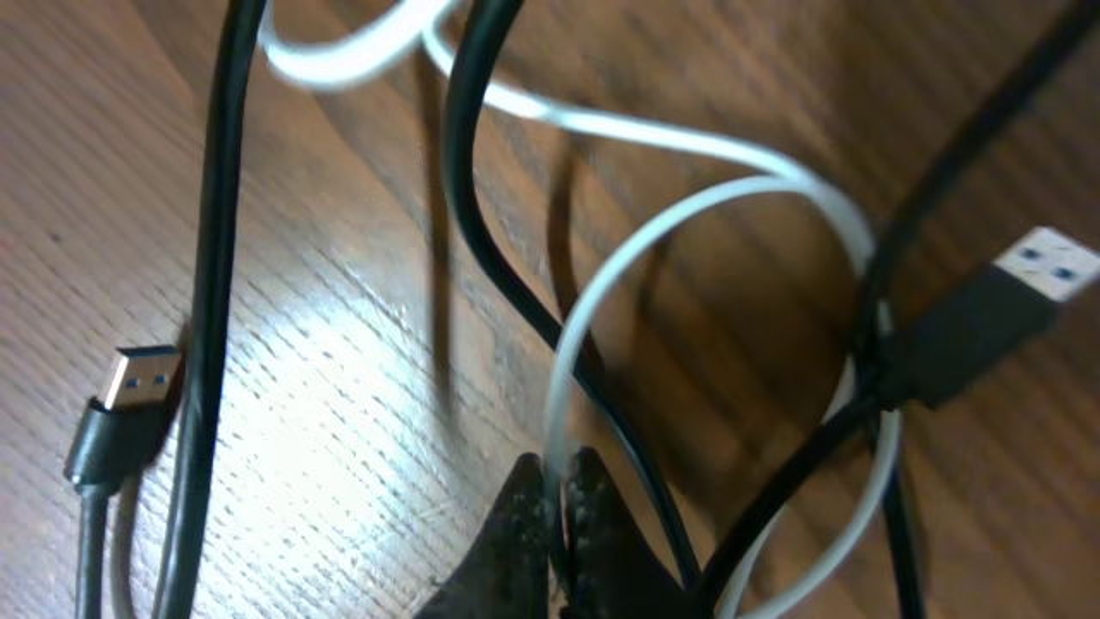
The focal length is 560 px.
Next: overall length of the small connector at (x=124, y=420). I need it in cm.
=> 3.4 cm.
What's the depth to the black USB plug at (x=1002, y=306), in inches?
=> 4.2 in.
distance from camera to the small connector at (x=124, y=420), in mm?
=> 121 mm.
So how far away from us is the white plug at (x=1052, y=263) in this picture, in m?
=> 0.109 m.
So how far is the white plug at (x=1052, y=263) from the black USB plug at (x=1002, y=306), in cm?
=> 1.5 cm.
